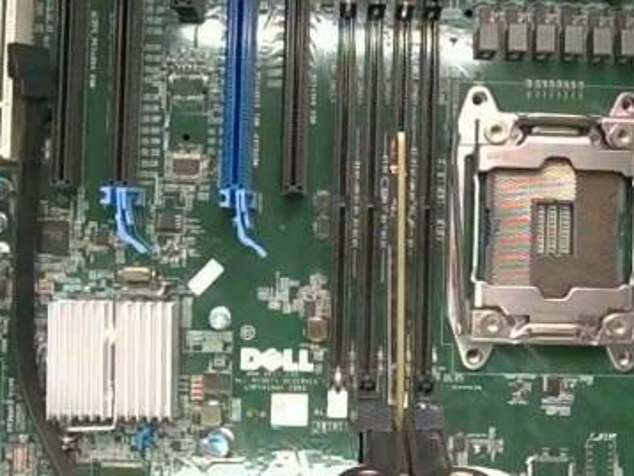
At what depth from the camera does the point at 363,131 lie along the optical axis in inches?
9.97

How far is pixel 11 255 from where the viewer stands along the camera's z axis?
259 millimetres

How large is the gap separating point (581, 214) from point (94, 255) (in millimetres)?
179

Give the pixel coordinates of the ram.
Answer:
(401, 262)

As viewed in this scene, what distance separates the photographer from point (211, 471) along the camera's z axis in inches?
10.18

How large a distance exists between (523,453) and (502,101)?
0.130m

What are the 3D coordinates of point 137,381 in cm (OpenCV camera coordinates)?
(-6.3, 5.1, 25.2)

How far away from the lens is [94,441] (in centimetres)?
25.9

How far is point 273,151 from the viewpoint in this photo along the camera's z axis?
0.256 m

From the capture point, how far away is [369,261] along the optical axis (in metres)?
0.253

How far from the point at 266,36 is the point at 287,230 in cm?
7.2

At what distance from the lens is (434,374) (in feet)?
0.839

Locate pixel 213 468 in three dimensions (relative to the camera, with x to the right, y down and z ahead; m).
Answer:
(-0.037, 0.084, 0.258)

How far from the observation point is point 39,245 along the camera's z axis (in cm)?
25.9

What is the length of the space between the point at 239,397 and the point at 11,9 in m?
0.159
